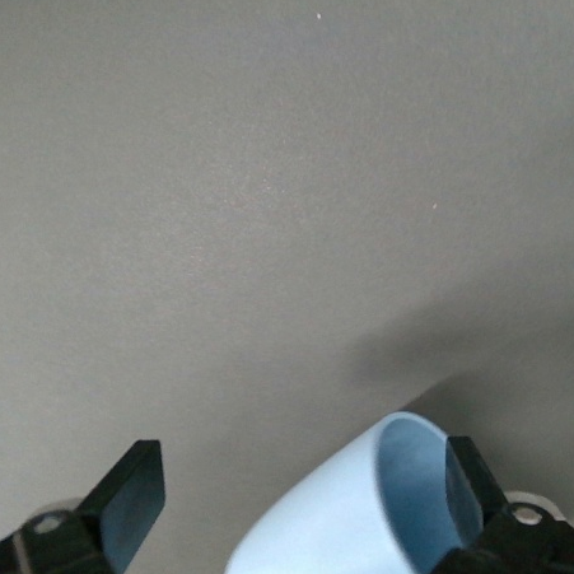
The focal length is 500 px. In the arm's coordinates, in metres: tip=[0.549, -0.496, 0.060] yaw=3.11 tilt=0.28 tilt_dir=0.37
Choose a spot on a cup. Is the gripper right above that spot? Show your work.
Cup: at (334, 533)
Where the gripper would land: (353, 389)
Gap right in the picture ≈ 0.011 m (measured in the arm's xy plane; from this camera angle, the point appears left of the landing spot)
Gap up in the picture ≈ -0.016 m
Picture right, in the arm's axes = (cos(yaw), sin(yaw)) = (cos(3.11), sin(3.11)) = (-1.000, 0.032)
Picture up, in the arm's axes = (-sin(yaw), cos(yaw)) = (-0.032, -1.000)
Move = gap right × picture right + gap up × picture up = 0.011 × (-1.000, 0.032) + (-0.016) × (-0.032, -1.000) = (-0.010, 0.016) m
New position = tip + move = (0.549, -0.496) + (-0.010, 0.016) = (0.539, -0.480) m
Length of the move = √((-0.010)² + 0.016²) = 0.019 m
Lined up (within 0.02 m)? 0.019 < 0.02, so yes
